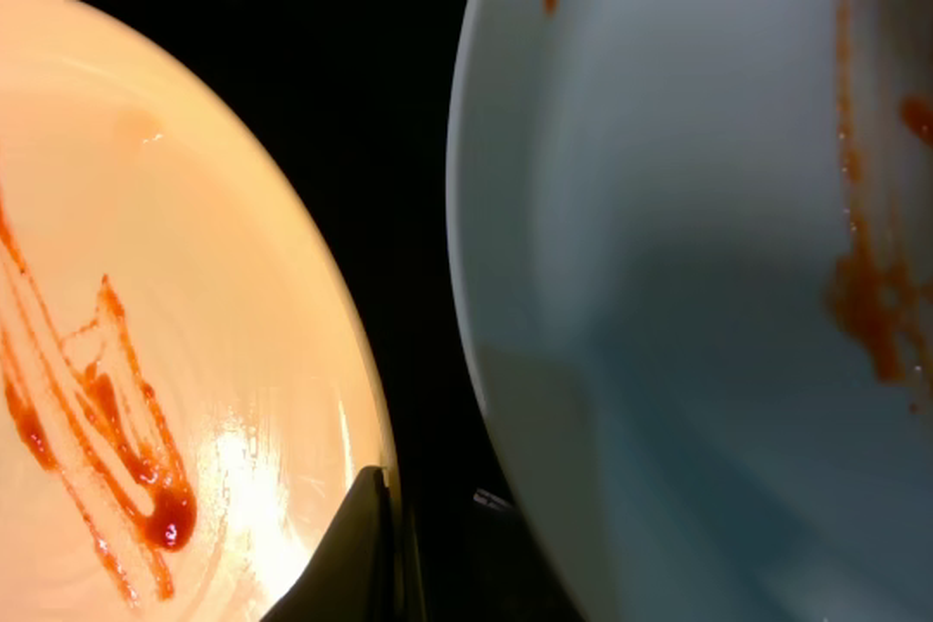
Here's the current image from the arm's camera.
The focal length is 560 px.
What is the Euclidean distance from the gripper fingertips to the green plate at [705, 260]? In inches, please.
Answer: Distance from the fingertips to the green plate at [705, 260]: 2.5 inches.
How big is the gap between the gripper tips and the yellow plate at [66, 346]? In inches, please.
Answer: Distance from the fingertips to the yellow plate at [66, 346]: 3.1 inches.
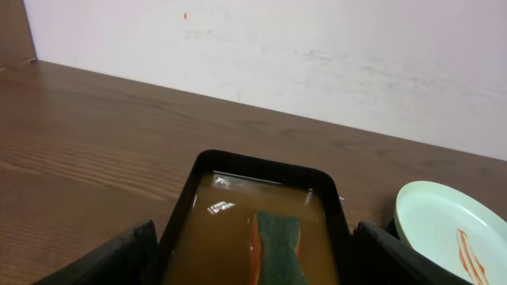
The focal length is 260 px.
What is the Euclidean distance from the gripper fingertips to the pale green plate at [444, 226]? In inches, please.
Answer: Distance from the fingertips to the pale green plate at [444, 226]: 14.5 inches.
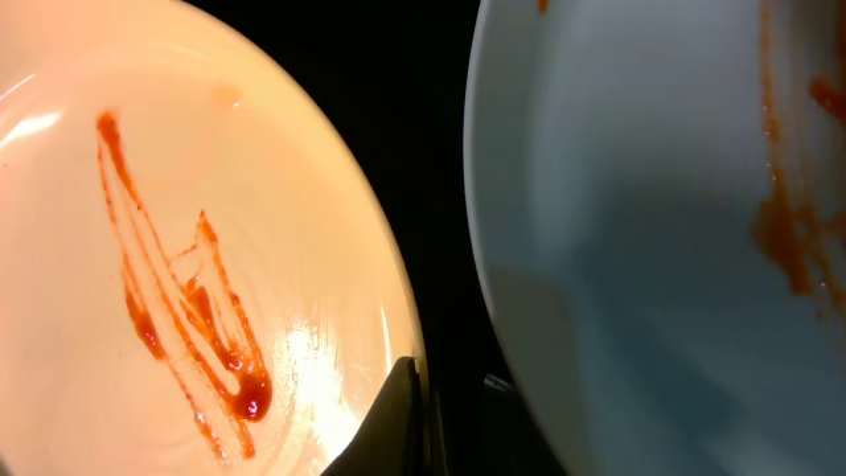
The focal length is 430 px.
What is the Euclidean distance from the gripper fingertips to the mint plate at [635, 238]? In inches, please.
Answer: Distance from the fingertips to the mint plate at [635, 238]: 2.2 inches.
